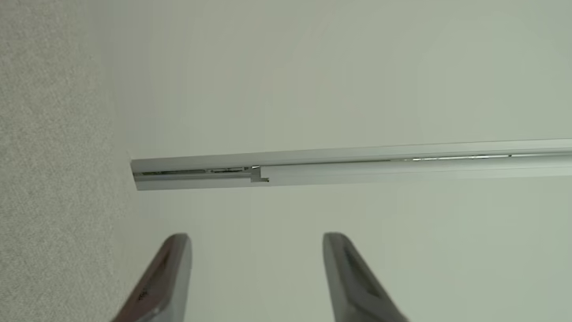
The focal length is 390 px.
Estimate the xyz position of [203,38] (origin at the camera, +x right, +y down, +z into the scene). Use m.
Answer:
(-0.134, -0.198, 0.655)

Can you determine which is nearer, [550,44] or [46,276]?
[46,276]

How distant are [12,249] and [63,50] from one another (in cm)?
15.3

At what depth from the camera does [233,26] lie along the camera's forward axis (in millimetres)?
650

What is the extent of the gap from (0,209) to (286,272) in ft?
2.319

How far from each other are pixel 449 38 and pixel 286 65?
269mm

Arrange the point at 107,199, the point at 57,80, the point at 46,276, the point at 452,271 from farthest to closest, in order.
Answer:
the point at 452,271, the point at 107,199, the point at 57,80, the point at 46,276

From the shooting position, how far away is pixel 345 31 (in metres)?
0.664

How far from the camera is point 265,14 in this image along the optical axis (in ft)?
2.124

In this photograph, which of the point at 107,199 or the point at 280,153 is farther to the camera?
the point at 280,153

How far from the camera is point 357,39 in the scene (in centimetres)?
67.0

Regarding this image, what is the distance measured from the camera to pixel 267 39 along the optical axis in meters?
0.662

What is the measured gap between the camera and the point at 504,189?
2.561 feet

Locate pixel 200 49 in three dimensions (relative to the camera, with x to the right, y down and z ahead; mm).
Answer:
(-142, -182, 661)

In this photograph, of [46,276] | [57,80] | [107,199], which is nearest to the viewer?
[46,276]

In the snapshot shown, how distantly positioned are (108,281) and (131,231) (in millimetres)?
88

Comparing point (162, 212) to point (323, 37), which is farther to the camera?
point (162, 212)

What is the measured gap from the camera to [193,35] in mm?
652

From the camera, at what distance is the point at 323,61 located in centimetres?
68.1

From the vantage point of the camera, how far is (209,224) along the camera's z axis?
0.780m

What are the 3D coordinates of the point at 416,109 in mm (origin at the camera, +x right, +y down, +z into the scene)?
(234, -90, 722)

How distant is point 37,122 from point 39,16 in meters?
0.071

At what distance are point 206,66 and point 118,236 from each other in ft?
1.347
